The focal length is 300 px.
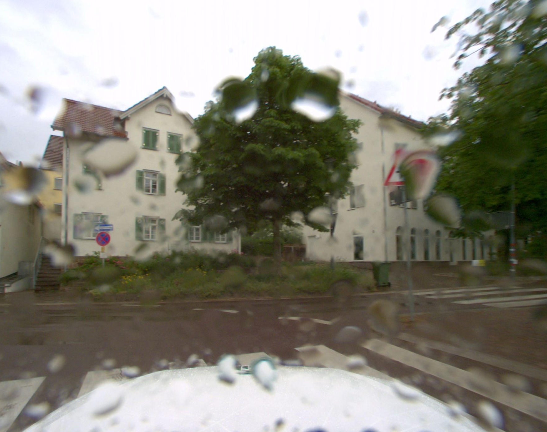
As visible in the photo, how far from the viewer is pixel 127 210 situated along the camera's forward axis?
16416mm

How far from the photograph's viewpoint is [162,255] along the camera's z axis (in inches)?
613

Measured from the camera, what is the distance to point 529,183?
704cm

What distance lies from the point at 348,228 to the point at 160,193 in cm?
1379

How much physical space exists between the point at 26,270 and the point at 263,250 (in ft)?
50.2

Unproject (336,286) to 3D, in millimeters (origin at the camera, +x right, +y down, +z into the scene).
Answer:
(2293, 2628, 11405)

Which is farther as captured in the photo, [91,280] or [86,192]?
[86,192]

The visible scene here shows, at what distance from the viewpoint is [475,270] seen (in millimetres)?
16114

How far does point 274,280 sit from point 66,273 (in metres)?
9.75

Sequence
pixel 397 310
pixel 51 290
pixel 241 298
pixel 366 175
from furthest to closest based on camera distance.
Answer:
pixel 51 290 → pixel 241 298 → pixel 397 310 → pixel 366 175

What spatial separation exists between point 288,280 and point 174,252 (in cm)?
687

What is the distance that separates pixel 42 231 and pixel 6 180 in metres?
11.7

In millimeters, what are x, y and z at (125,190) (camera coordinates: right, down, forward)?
(-8369, -1406, 16483)

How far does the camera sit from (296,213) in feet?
41.0

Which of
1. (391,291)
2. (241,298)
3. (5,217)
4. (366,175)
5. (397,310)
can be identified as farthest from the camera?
(5,217)

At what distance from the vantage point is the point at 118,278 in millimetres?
13283

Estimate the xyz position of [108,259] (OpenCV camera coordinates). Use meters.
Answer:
(-8.05, 2.09, 13.84)

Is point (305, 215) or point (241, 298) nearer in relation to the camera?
point (241, 298)

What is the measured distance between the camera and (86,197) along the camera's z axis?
15339 mm

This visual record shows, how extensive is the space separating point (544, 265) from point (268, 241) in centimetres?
1584

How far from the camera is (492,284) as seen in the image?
13.3 metres

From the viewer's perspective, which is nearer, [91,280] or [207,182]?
[207,182]

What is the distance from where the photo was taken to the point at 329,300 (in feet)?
36.9
